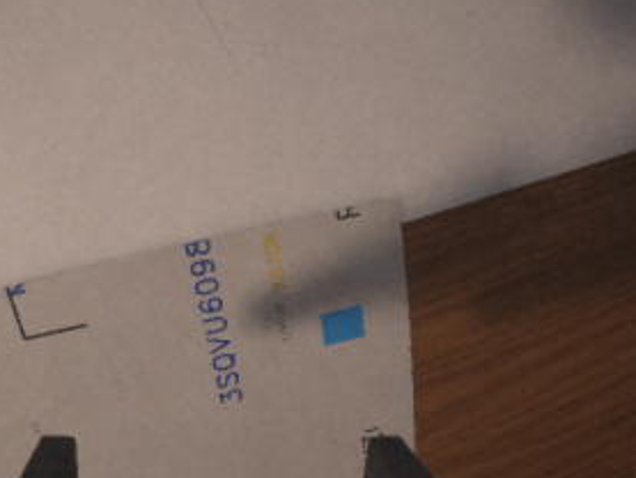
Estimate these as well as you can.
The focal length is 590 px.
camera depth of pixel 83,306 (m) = 0.196
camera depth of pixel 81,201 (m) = 0.189
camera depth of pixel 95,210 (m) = 0.191
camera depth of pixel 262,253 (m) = 0.209
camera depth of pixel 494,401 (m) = 0.256
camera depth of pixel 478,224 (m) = 0.229
